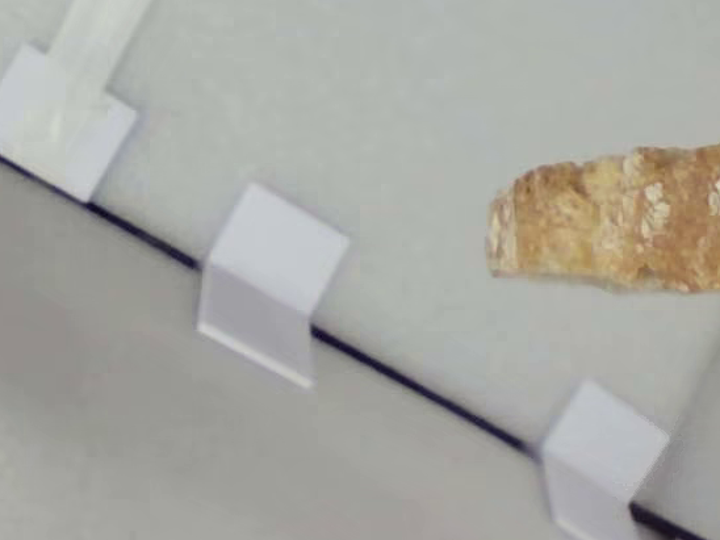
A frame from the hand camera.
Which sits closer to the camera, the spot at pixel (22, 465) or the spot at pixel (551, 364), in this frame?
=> spot at pixel (22, 465)
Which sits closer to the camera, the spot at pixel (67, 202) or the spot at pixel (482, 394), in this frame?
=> spot at pixel (67, 202)
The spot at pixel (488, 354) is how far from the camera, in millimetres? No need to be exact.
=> 660
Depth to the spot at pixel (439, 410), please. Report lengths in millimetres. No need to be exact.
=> 638
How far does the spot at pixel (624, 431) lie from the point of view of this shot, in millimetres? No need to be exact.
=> 701
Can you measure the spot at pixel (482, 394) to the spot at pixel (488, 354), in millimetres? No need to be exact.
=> 28
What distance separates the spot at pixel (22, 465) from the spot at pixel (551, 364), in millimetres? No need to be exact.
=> 381
